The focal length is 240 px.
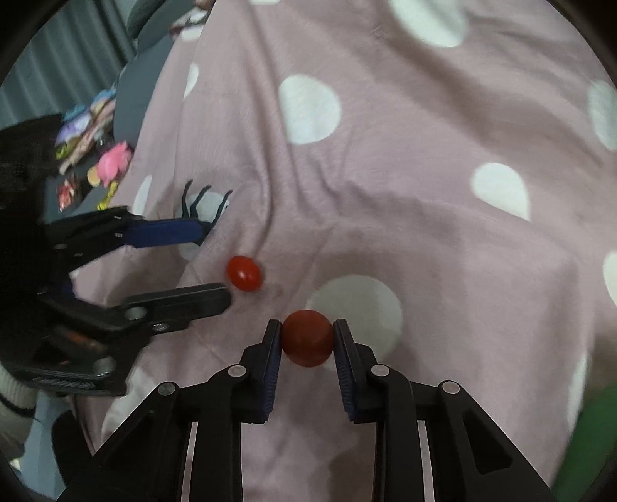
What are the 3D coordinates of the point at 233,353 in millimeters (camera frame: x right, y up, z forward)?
(-54, -64, 159)

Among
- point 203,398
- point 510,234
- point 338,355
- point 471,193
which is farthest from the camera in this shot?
point 471,193

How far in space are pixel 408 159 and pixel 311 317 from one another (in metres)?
0.15

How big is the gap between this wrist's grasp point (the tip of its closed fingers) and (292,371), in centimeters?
3.7

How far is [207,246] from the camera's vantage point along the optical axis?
17.3 cm

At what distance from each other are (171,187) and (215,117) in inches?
3.74

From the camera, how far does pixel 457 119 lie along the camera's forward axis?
15.2 cm

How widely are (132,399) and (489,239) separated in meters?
0.29

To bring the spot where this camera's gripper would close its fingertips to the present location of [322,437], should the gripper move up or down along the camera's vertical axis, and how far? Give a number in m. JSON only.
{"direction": "down", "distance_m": 0.066}

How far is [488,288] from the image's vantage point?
0.437 ft

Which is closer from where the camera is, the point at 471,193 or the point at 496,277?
the point at 496,277

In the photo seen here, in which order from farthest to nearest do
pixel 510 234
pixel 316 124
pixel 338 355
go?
pixel 316 124
pixel 510 234
pixel 338 355

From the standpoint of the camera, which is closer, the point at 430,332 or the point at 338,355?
the point at 338,355

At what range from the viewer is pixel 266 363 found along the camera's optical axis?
0.279 feet

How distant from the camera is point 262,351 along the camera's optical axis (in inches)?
3.67

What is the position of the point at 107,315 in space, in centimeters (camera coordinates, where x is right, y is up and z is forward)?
(-8.3, -2.1, 7.1)

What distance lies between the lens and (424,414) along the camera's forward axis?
0.06 meters

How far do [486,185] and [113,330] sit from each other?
10.65 inches

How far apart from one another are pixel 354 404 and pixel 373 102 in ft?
0.74

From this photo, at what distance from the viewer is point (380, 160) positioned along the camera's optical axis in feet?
0.58

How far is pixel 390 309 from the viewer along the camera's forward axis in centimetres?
15.3

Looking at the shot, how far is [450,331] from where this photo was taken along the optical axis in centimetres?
13.1

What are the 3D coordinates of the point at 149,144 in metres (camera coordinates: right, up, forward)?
(-0.257, 0.196, 0.287)

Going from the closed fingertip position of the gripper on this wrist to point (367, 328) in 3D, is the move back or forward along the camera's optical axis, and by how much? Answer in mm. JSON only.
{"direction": "forward", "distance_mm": 21}

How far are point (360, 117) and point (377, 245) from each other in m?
0.12

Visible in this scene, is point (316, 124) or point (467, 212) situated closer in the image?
point (467, 212)

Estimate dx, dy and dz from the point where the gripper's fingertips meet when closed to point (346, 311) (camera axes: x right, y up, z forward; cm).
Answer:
(2.6, 0.4, 3.2)
